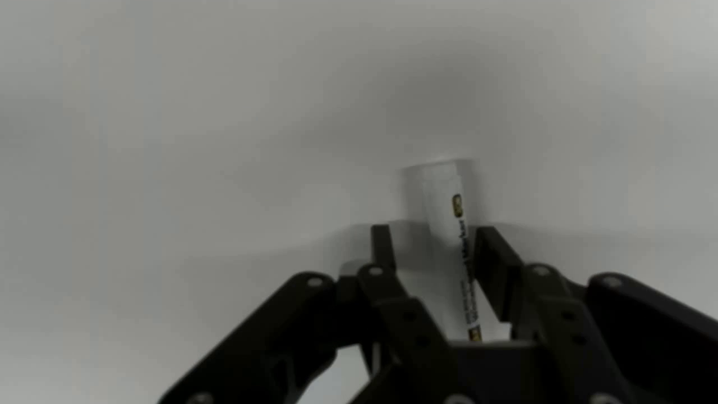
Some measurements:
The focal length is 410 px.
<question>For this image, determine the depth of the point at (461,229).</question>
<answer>about 0.169m</answer>
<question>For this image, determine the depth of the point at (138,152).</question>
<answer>about 0.174m</answer>
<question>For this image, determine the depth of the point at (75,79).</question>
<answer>about 0.168m</answer>
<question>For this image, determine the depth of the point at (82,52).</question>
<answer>about 0.165m</answer>
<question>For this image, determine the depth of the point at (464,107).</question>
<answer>about 0.166m</answer>
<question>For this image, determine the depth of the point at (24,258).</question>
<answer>about 0.187m</answer>
